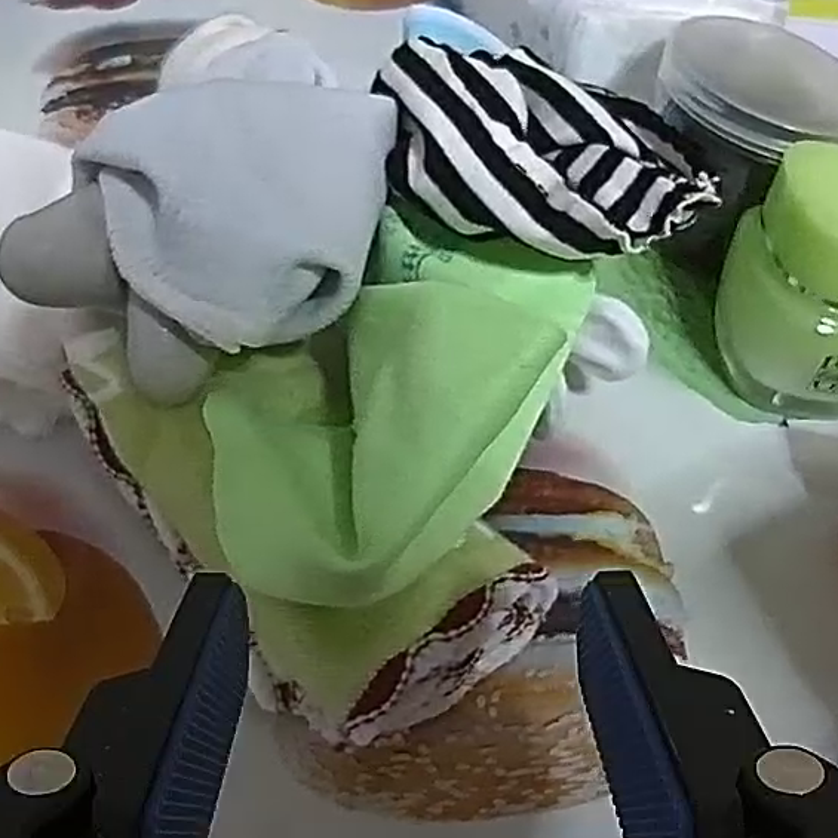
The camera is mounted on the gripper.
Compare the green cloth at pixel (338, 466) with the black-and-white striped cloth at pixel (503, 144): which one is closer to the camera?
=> green cloth
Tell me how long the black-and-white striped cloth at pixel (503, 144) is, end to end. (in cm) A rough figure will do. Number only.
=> 7
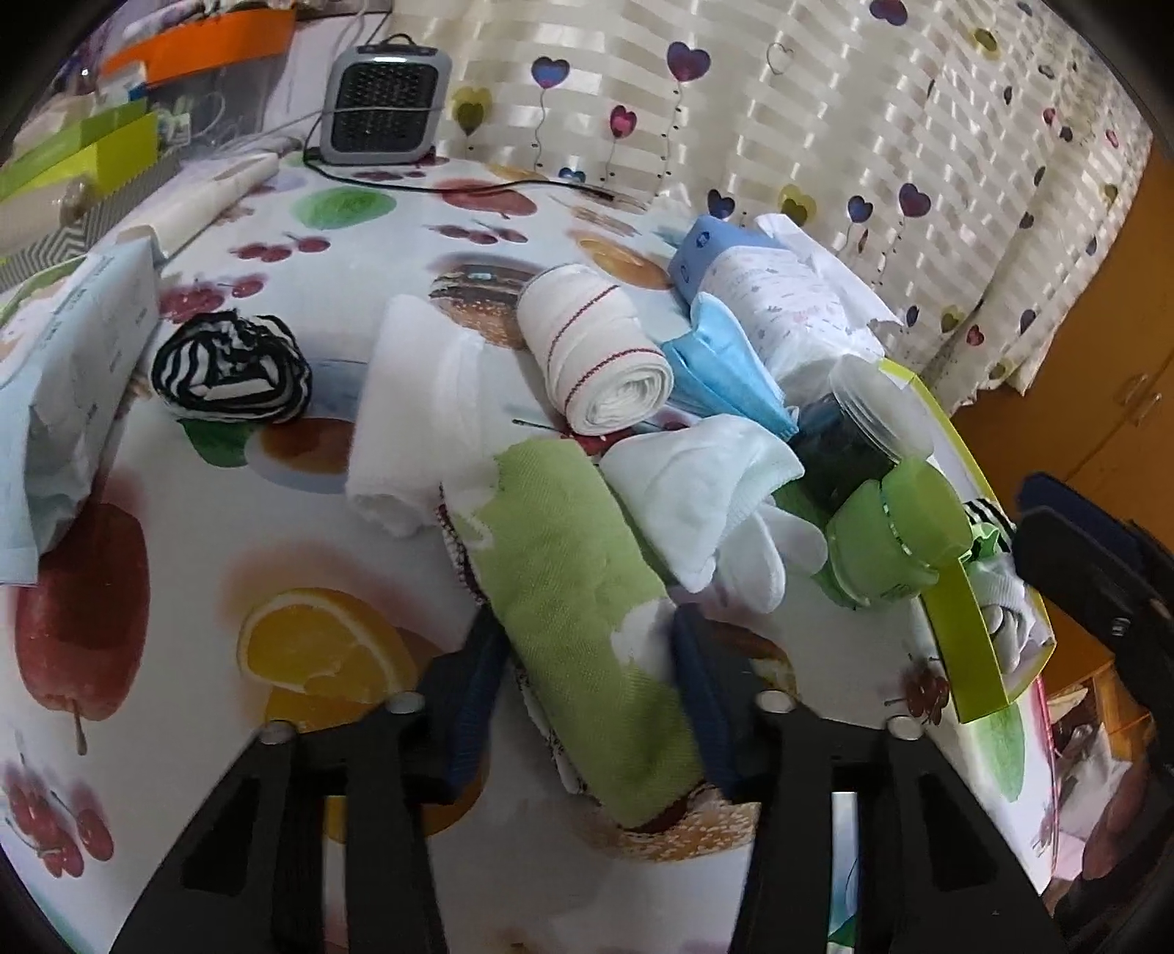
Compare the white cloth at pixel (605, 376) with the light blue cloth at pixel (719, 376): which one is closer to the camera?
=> white cloth
